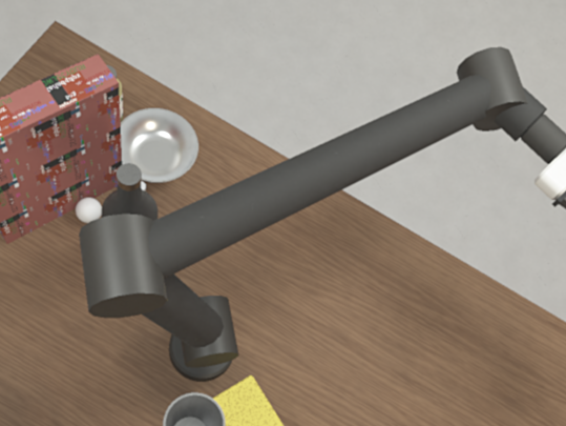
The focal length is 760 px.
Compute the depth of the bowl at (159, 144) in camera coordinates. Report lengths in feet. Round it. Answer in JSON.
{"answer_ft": 4}
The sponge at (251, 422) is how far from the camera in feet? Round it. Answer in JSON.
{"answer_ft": 4}
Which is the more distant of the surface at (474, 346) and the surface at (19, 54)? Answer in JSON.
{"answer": "surface at (19, 54)"}
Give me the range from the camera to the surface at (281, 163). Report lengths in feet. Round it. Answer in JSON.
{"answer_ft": 3}
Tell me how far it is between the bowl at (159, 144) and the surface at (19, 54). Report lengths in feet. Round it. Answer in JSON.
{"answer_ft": 4}
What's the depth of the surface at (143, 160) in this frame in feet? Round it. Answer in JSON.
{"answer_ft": 4}
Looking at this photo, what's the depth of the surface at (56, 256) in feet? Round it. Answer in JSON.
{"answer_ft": 4}
